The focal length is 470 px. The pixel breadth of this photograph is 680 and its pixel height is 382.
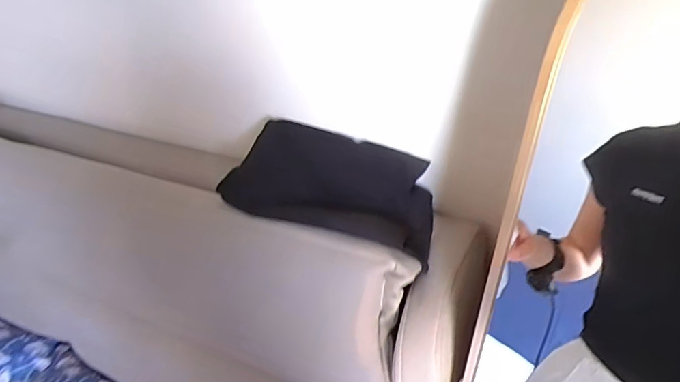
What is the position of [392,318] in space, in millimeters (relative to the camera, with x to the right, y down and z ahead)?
(62, 152, 564)

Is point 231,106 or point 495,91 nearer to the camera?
point 495,91

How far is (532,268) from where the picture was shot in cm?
81.2

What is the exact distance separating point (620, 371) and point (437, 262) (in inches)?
15.45

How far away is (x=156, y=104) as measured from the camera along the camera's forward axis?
100.4 cm

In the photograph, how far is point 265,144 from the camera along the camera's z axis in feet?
2.102

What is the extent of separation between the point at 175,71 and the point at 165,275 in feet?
1.506

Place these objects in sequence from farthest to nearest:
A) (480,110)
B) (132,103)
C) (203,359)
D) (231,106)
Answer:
(231,106) → (203,359) → (132,103) → (480,110)

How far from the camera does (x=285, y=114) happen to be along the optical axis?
1.267 m

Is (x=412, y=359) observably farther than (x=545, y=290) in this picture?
No

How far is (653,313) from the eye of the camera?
0.700 m

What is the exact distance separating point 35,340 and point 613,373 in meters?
1.181

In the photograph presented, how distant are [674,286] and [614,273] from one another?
0.087 metres

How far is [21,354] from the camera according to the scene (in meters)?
1.067

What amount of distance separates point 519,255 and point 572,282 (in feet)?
0.766

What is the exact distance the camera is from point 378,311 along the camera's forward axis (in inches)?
22.91

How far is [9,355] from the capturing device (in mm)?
1059

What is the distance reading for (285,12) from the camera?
112.5cm

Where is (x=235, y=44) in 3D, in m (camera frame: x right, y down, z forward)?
(-0.243, -0.342, 1.107)

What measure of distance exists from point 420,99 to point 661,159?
0.722m

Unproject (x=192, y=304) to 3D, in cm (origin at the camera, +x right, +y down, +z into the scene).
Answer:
(-33.7, 25.9, 107.9)

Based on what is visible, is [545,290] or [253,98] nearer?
[545,290]

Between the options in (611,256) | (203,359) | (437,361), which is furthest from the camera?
(203,359)
